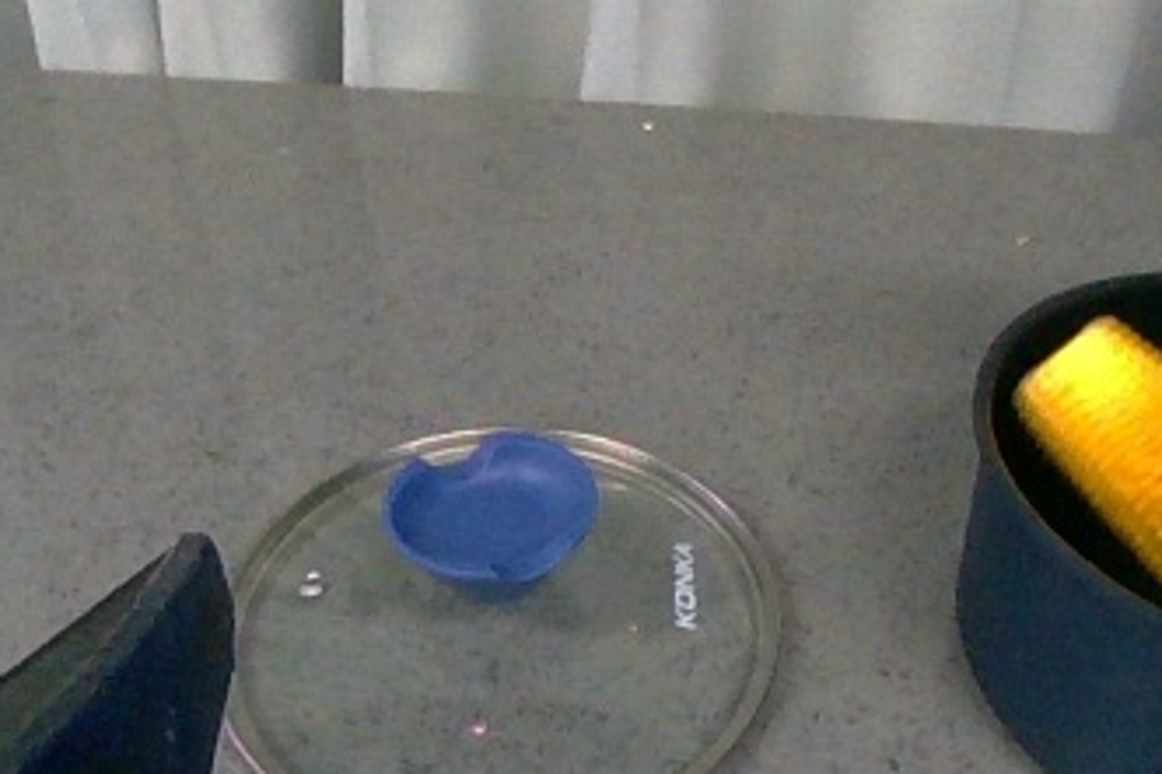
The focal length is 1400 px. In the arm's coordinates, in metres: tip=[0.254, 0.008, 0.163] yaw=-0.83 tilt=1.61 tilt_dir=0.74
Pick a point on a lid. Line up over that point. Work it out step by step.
Lid: at (453, 716)
Going straight down, the gripper lands: below the picture
Gap right in the picture ≈ -0.057 m
Gap up in the picture ≈ 0.212 m
Picture right, in the arm's axes = (cos(yaw), sin(yaw)) = (cos(-0.83), sin(-0.83)) = (0.675, -0.738)
Picture up, in the arm's axes = (-sin(yaw), cos(yaw)) = (0.738, 0.675)
Move = gap right × picture right + gap up × picture up = -0.057 × (0.675, -0.738) + 0.212 × (0.738, 0.675) = (0.118, 0.185) m
Goal = tip + move = (0.254, 0.008) + (0.118, 0.185) = (0.372, 0.193) m
Distance to move = √(0.118² + 0.185²) = 0.219 m
Lined up before moving (within 0.02 m)? 0.219 ≥ 0.02, so no
